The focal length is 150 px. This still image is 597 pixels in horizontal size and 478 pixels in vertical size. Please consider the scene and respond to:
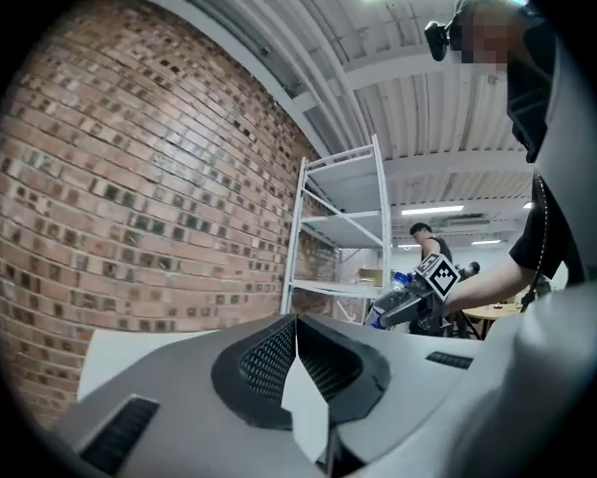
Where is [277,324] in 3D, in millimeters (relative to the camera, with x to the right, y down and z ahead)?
(-14, 58, 91)

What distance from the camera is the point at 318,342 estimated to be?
0.259ft

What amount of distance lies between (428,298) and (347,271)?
6.246 ft

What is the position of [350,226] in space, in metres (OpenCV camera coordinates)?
(0.363, -0.086, 1.001)

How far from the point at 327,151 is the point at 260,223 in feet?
4.911

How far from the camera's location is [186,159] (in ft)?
1.614

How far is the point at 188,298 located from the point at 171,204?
384mm

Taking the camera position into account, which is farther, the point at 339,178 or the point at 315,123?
the point at 315,123

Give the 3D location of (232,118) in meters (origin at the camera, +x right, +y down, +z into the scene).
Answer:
(-0.375, -0.680, 0.650)

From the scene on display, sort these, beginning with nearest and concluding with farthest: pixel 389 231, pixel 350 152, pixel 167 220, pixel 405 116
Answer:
1. pixel 167 220
2. pixel 389 231
3. pixel 350 152
4. pixel 405 116

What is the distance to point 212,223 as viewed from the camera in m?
0.607

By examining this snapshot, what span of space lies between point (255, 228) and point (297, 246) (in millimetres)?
409

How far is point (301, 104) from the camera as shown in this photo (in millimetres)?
1162

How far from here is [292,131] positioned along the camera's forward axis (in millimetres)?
1112

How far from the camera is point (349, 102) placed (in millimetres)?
1155

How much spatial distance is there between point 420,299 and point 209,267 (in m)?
0.722

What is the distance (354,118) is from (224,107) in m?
1.406

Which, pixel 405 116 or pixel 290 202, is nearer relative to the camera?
pixel 290 202

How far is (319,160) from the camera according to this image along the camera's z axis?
1043mm

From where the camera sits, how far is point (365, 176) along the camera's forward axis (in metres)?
1.059

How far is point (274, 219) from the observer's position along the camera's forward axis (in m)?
0.926

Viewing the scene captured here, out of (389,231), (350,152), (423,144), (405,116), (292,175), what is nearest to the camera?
(389,231)

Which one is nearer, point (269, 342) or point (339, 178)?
point (269, 342)
